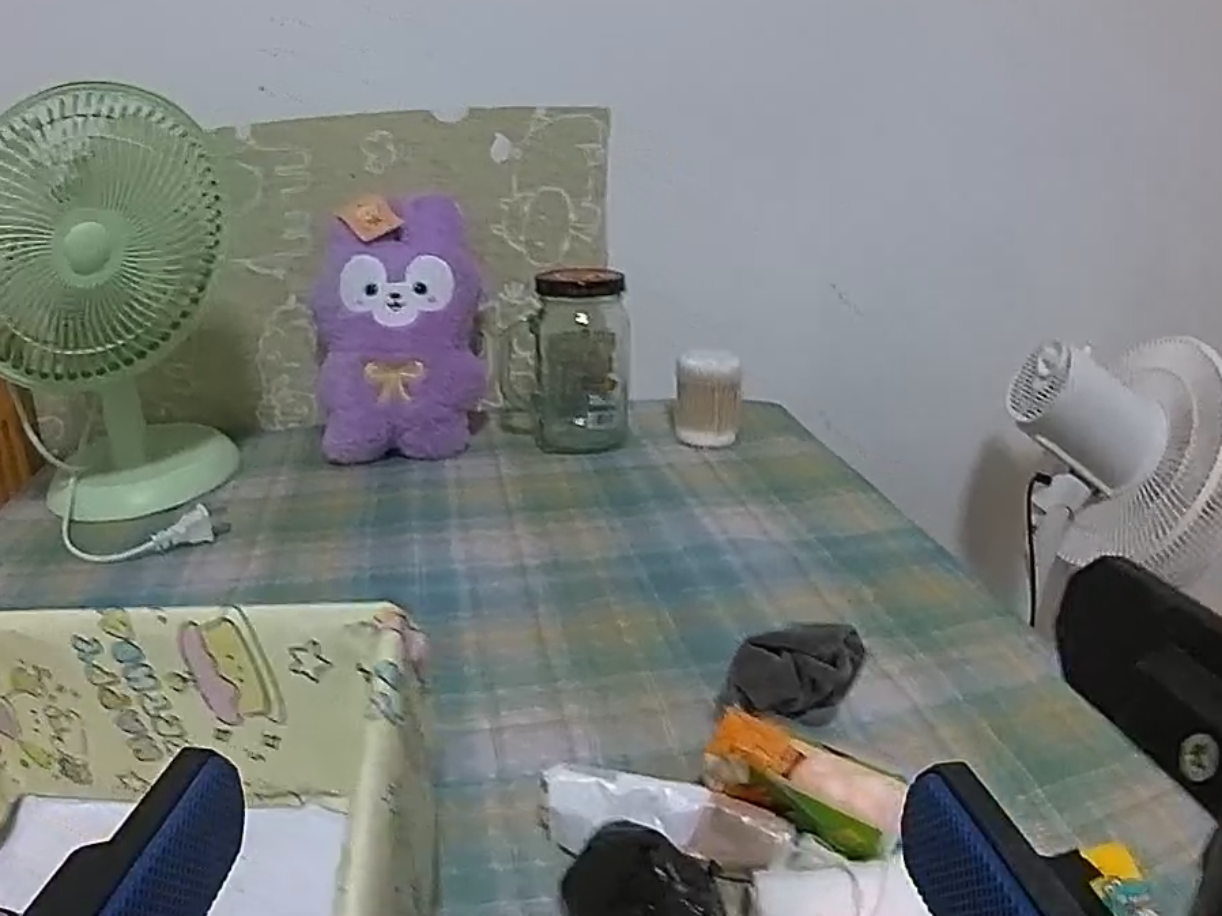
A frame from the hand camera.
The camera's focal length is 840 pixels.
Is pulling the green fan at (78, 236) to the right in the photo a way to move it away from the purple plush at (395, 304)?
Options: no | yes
no
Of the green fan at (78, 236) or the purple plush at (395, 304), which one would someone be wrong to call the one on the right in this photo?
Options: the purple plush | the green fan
the green fan
